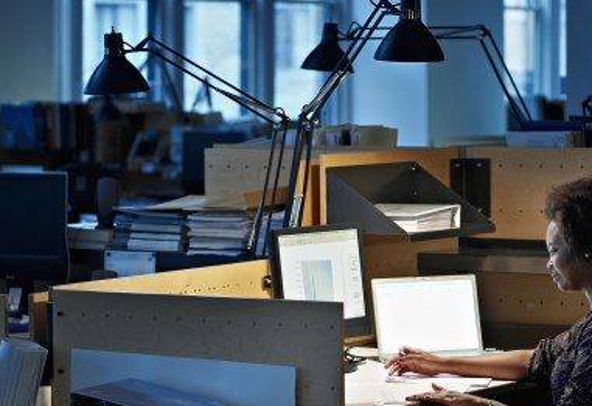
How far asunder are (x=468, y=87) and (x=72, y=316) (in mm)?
10749

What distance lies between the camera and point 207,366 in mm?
3726

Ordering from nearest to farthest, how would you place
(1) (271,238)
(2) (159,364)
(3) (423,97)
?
(2) (159,364), (1) (271,238), (3) (423,97)

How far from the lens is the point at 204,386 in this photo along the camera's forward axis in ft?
12.3

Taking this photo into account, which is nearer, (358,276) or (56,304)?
(56,304)

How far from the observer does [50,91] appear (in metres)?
11.3

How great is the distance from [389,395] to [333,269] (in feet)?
2.03

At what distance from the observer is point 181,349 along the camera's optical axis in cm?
377

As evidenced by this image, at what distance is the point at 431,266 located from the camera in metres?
5.21

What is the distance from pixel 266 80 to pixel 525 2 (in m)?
3.98

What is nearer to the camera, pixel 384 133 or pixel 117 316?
pixel 117 316

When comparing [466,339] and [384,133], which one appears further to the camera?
[384,133]

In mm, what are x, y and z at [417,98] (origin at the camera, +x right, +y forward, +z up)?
(1021, 13869, 877)

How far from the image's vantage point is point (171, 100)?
12465mm

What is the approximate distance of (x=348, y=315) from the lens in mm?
4761

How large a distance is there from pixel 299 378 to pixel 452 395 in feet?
2.03

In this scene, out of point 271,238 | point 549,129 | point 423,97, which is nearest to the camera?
point 271,238

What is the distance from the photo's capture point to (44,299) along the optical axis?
4058 millimetres

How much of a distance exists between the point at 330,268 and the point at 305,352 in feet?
3.41

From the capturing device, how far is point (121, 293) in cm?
385

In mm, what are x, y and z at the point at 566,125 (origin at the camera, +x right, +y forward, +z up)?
(888, 5401, 255)

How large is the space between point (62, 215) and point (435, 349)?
1381mm

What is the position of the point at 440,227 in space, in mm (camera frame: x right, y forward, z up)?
(428, 4873, -74)
